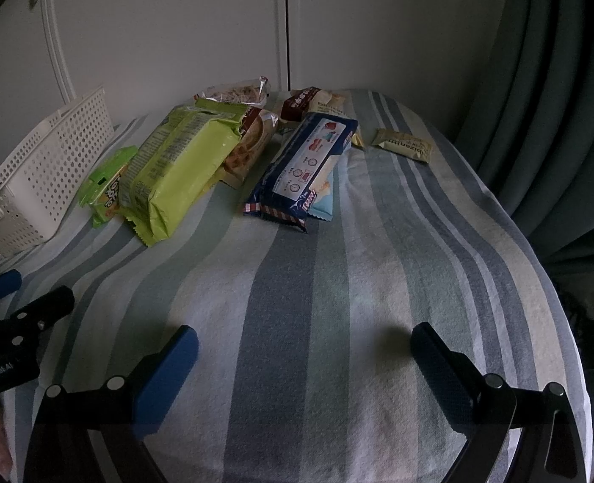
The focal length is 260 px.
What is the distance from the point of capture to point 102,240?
0.677 ft

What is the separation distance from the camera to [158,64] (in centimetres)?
33.4

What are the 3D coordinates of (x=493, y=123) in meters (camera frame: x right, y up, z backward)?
(0.324, 0.204, -0.308)

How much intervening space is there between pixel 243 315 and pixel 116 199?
19.8 cm

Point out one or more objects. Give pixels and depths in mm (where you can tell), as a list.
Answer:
- green curtain (559, 101)
- brown-printed pack (246, 147): 249 mm
- pale blue wrapper (322, 204): 207 mm
- clear bag (238, 92)
- small cream sachet (403, 145): 267 mm

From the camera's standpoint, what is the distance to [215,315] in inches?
4.72

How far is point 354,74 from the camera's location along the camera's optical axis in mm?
391

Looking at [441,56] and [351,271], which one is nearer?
[351,271]

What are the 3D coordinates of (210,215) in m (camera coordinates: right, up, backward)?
(-0.077, 0.024, -0.222)

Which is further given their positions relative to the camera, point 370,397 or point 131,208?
point 131,208

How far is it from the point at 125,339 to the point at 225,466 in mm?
83

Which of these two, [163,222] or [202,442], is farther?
[163,222]

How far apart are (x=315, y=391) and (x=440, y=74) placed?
55.2cm

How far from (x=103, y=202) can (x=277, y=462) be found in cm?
25.3

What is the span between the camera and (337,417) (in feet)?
0.287

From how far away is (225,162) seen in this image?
0.244 metres

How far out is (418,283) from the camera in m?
0.127

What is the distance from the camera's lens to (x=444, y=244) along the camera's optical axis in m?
0.154
